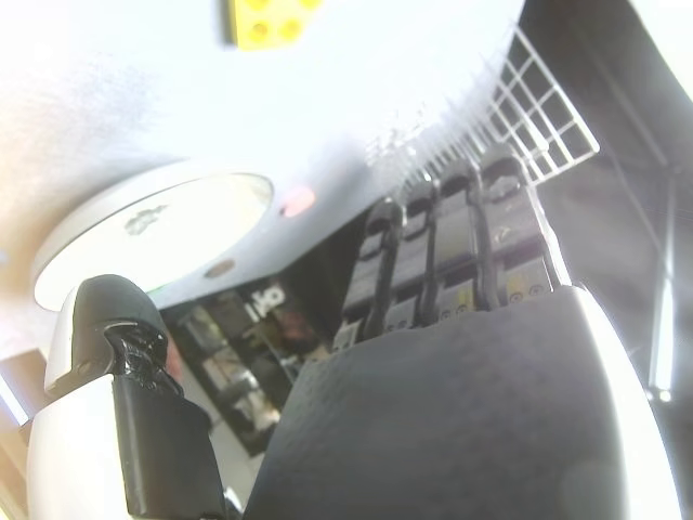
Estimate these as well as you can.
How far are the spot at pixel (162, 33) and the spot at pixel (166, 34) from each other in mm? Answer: 1 millimetre
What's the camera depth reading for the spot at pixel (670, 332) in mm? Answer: 480 millimetres
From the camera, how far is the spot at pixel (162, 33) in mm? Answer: 134 millimetres
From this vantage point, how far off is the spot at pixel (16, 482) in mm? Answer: 473 millimetres
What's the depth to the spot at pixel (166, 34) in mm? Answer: 134 millimetres
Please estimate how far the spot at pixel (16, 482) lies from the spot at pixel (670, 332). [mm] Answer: 922 millimetres
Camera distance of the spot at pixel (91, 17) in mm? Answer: 112 millimetres
